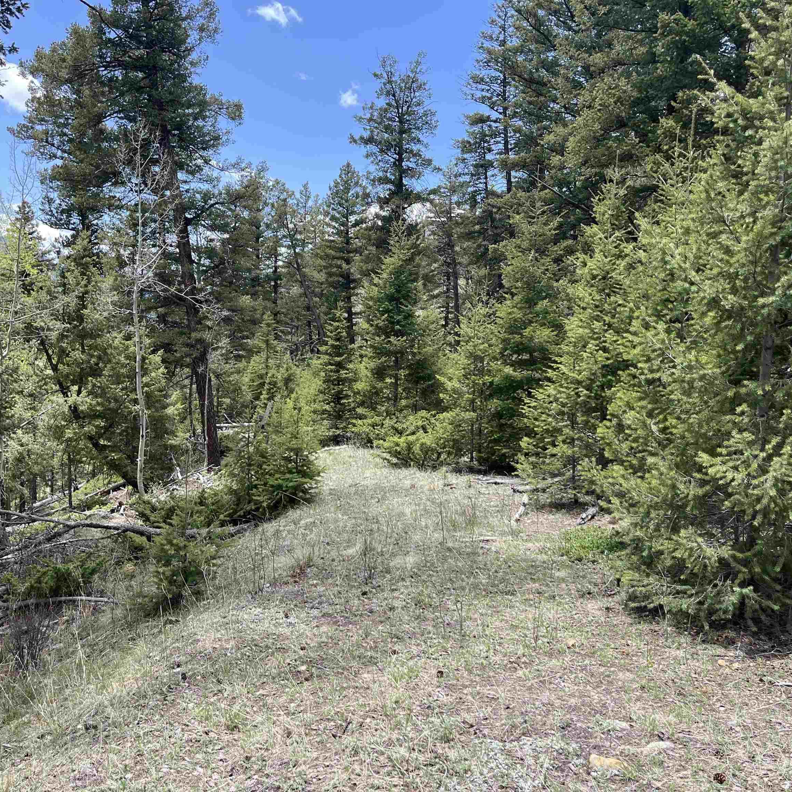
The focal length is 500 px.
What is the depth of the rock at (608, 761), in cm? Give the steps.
Opposite edges: (588, 760), (624, 766)
Actual size ≈ 26.0 cm
Size in pixels = √((624 - 588)² + (766 - 760)²) = 36 px
Depth = focal length · actual size / size in pixels = 500 · 26.0 / 36 = 361.1 cm
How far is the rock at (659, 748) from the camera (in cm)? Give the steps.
Opposite edges: (639, 749), (674, 747)
Actual size ≈ 25.6 cm
Size in pixels = √((674 - 639)² + (749 - 747)²) = 35 px
Depth = focal length · actual size / size in pixels = 500 · 25.6 / 35 = 365.7 cm
